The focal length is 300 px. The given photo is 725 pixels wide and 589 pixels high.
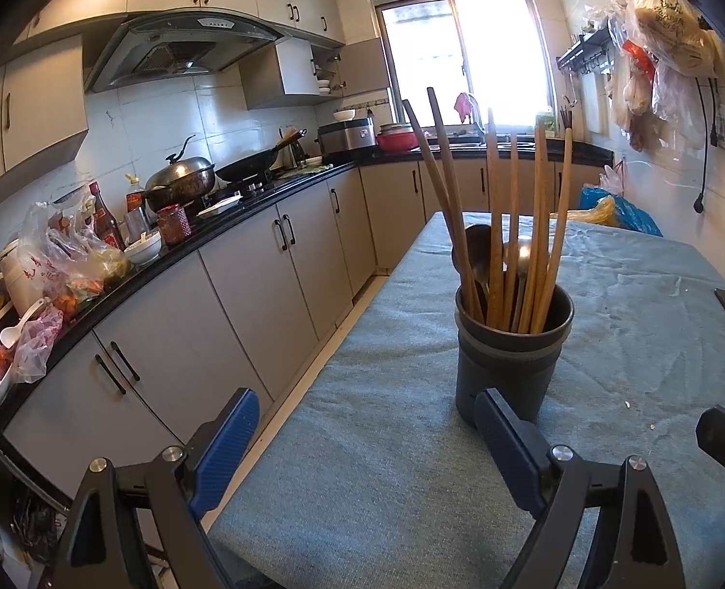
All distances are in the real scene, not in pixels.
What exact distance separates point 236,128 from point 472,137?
148.7cm

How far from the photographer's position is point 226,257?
86.6 centimetres

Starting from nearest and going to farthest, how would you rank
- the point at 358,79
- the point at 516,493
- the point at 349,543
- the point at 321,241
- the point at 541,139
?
the point at 516,493
the point at 349,543
the point at 541,139
the point at 321,241
the point at 358,79

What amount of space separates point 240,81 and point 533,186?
1.762 metres

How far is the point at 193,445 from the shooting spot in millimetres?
70

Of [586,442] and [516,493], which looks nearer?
[516,493]

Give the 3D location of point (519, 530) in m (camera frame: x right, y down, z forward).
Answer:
(0.099, 0.148, 0.122)

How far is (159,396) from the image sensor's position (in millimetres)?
646

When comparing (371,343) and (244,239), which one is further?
(244,239)

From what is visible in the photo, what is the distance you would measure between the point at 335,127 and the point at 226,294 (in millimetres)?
1153

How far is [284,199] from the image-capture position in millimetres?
1094

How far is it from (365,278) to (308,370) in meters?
0.736

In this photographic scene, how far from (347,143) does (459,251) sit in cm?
155.6

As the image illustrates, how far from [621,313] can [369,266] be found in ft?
5.407

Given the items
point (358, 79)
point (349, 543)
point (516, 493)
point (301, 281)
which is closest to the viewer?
point (516, 493)

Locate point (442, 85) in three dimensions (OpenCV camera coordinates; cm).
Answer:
(56.8, -152.0, 169.6)

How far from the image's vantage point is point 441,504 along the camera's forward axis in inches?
6.07

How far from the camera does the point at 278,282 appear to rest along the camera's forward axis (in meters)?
1.112

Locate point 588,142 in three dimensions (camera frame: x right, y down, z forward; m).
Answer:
(1.423, -0.998, 1.283)

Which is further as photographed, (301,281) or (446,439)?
(301,281)

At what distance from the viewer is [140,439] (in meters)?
0.566

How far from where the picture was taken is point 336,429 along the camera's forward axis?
0.224 metres

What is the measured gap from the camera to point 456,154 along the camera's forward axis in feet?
4.472
